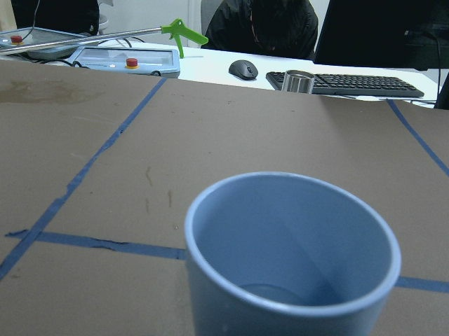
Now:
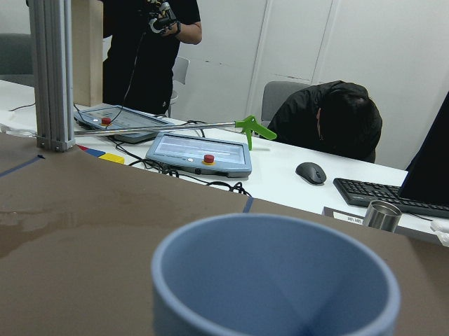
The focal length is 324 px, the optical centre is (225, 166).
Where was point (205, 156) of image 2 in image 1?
[128, 60]
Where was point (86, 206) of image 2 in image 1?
out of view
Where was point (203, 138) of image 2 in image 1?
[129, 48]
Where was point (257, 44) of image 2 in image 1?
out of view
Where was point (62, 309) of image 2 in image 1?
out of view
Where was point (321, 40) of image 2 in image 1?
out of view
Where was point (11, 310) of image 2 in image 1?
out of view
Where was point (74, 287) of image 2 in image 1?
out of view
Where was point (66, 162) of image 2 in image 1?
out of view
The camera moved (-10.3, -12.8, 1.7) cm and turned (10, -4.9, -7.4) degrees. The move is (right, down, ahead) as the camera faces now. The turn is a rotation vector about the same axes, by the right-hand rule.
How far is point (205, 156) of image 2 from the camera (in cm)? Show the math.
In image 1: (128, 60)
Lens distortion: small
Corrected for the turn = (128, 60) rotated by (-10, 4.9, 7.4) degrees = (171, 112)
Parallax in y = 112 - 156 = -44 px
Pixels from centre = 112 - 166 = -54 px
Depth = (focal length * move down - pixels from centre * move ahead) / parallax = (324 * (-12.8) - (-54) * 1.7) / (-44) = (-4147.2 - (-91.8)) / (-44) = -4055.4 / (-44) = 92.2 cm
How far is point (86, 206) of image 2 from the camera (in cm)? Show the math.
In image 1: out of view, so can't triangulate
Estimated depth ~ 51.4 cm
